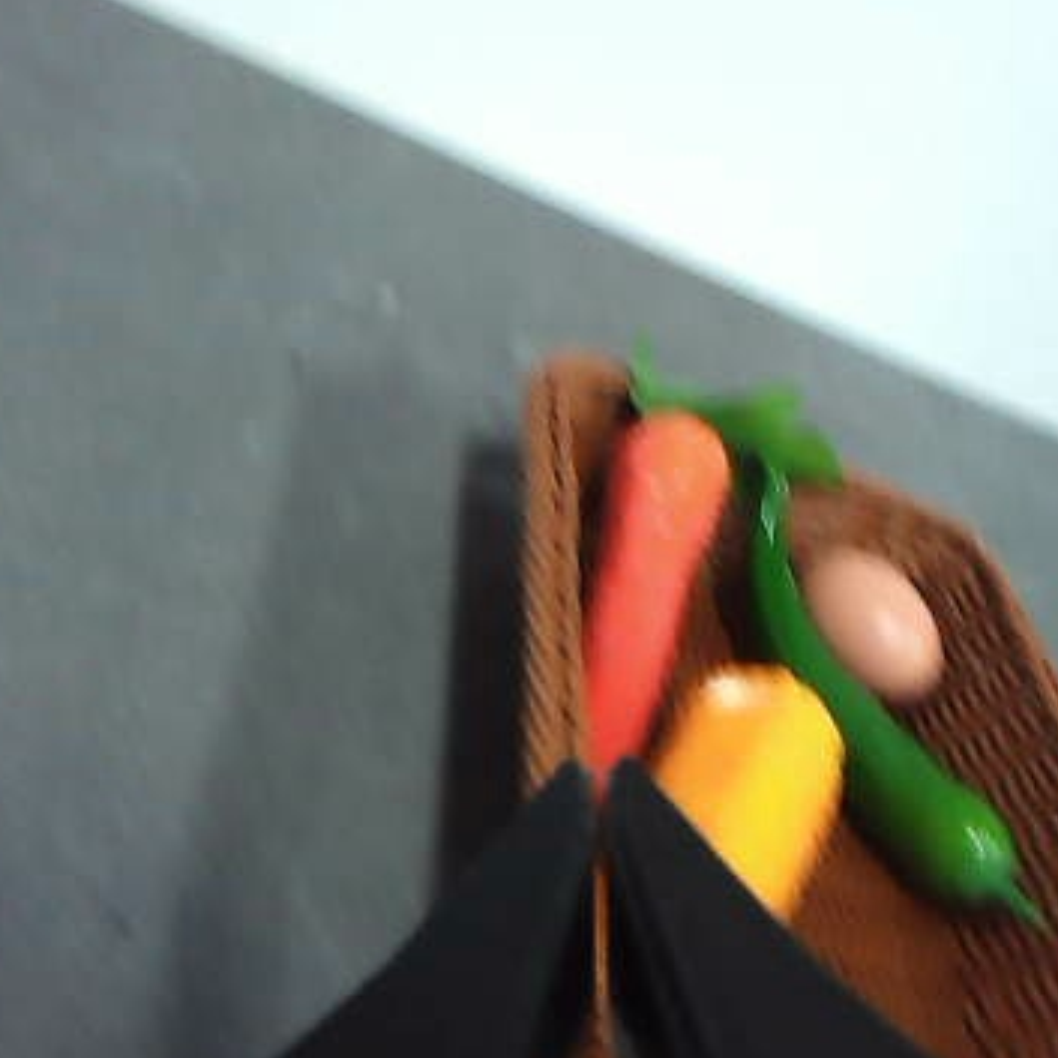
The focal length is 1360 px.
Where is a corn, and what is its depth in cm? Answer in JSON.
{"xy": [747, 780], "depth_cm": 34.0}
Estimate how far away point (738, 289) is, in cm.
81.3
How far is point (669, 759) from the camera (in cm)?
35.6
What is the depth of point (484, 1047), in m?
0.077
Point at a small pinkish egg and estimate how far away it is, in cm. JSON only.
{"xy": [876, 621], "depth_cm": 46.6}
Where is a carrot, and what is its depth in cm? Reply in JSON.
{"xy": [651, 582], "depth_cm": 40.6}
